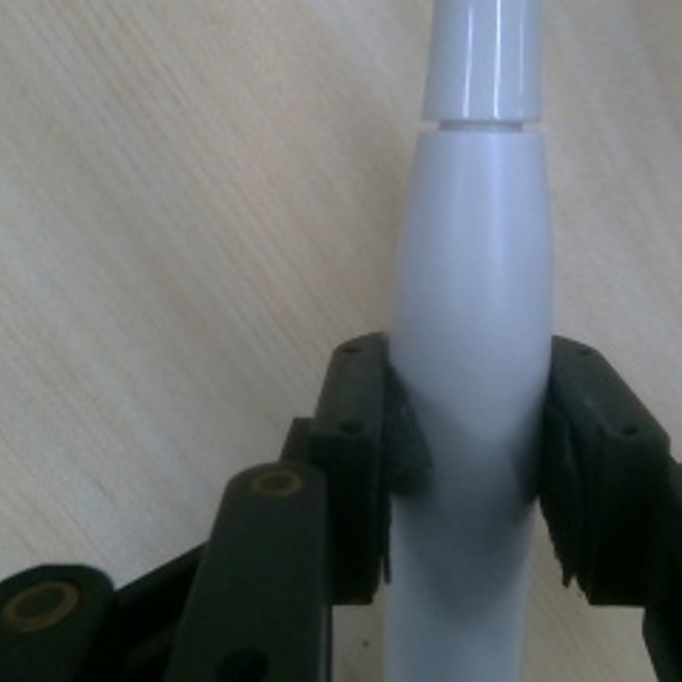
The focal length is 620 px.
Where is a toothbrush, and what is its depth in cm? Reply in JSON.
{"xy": [473, 316], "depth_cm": 8.2}
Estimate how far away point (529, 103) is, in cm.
7.9
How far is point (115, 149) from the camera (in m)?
0.125
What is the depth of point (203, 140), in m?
0.126
